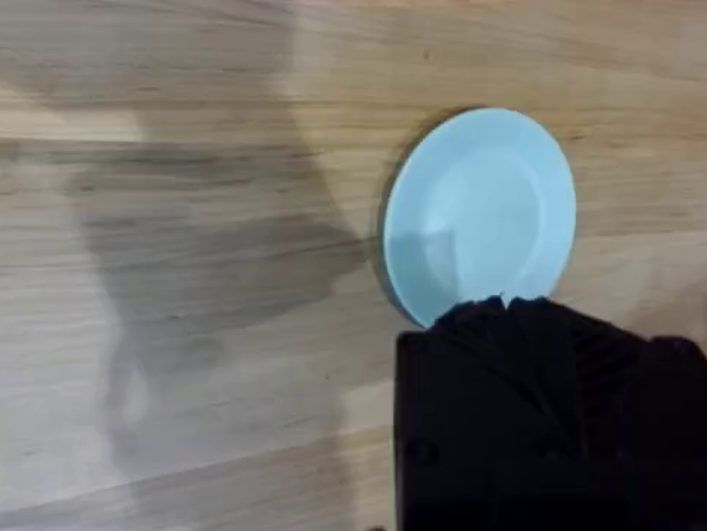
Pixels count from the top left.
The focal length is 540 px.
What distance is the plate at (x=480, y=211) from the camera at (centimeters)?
~26.2 cm
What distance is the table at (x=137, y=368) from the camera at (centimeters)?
~21.7 cm
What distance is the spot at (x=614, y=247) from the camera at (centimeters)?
~31.2 cm
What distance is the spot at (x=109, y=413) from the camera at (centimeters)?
~21.6 cm
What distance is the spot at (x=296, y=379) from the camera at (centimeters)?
~24.6 cm
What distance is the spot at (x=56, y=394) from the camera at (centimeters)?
~20.7 cm
